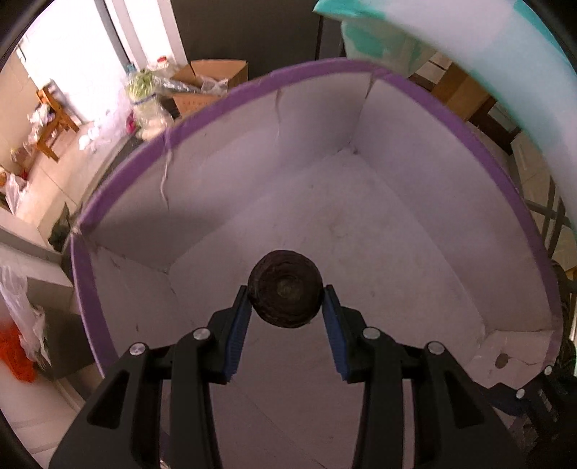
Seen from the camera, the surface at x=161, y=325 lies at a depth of 129 millimeters.
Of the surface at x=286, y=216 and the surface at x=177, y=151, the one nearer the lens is the surface at x=177, y=151.
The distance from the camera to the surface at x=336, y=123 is 188 millimeters.
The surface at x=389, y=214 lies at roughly 211 millimeters from the camera.
